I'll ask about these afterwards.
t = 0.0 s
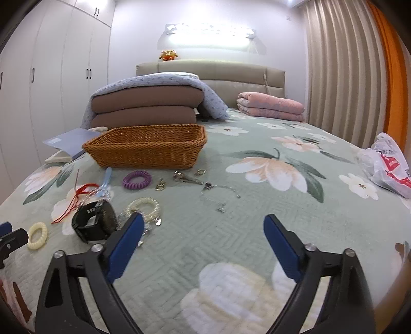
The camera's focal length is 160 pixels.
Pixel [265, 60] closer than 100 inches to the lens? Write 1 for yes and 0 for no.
1
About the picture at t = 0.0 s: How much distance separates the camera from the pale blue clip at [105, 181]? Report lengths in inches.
10.4 inches
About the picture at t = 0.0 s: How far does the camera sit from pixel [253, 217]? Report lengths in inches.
8.0 inches
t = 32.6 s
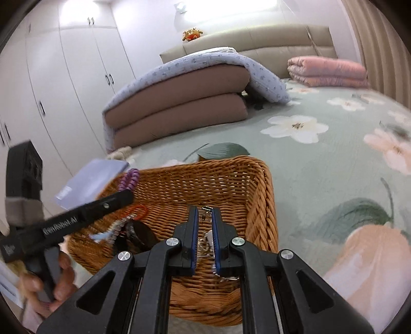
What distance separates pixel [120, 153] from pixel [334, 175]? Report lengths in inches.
25.1 inches
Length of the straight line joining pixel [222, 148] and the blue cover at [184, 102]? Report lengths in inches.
10.7 inches
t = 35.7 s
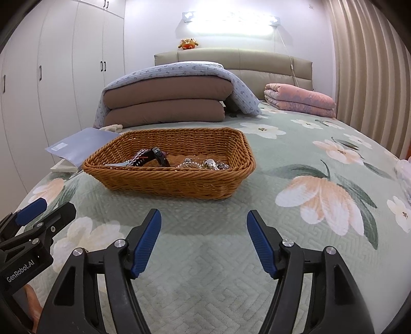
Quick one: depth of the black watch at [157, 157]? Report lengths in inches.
9.7 inches
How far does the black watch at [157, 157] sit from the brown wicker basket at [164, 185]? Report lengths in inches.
2.1 inches
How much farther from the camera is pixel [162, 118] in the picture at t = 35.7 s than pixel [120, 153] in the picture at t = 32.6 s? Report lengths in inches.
5.2 inches
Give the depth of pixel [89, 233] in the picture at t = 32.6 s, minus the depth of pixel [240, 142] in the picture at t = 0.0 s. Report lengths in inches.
-12.0 inches
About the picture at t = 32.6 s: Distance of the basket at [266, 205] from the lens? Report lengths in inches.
5.4 inches
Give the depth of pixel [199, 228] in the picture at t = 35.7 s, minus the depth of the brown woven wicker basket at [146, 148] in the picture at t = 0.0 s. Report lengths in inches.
-3.3 inches
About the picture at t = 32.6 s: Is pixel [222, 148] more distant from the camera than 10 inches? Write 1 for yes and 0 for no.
1
